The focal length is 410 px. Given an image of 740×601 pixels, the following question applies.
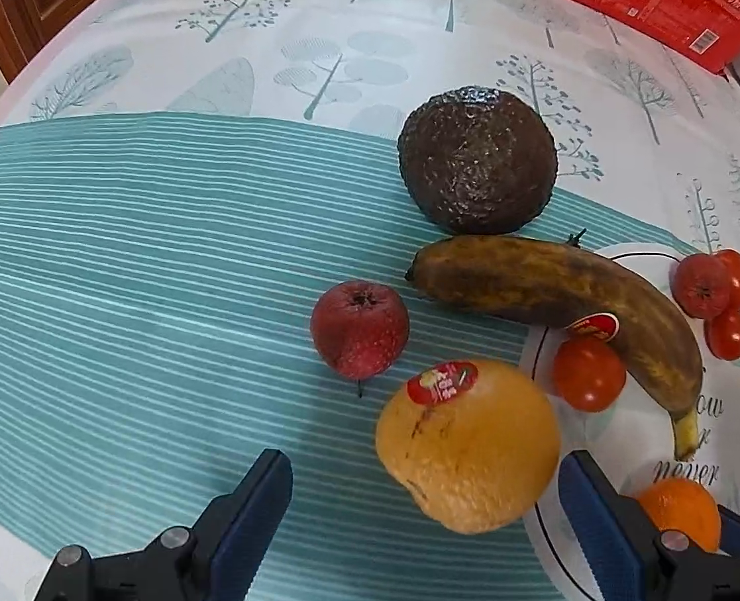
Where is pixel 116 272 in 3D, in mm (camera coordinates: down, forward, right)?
(-16, 158, -115)

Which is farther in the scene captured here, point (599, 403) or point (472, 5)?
point (472, 5)

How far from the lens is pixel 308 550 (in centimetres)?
12.3

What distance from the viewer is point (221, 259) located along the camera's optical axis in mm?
163

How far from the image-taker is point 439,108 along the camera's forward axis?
0.444 feet

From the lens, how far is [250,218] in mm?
171

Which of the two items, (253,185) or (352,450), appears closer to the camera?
(352,450)

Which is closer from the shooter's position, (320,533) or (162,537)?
(162,537)

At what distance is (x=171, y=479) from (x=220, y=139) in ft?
0.519

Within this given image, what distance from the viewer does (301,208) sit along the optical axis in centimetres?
17.5

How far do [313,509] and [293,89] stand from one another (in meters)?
0.208

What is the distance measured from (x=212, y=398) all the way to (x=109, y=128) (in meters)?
0.180

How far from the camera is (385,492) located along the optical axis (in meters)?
0.133

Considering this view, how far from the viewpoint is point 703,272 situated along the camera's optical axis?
0.153m

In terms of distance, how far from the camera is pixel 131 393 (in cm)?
13.9

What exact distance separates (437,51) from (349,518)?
267mm

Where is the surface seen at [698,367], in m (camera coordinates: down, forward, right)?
(0.025, 0.133, 0.141)

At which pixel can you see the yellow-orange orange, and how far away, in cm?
(468, 445), 9.5 cm
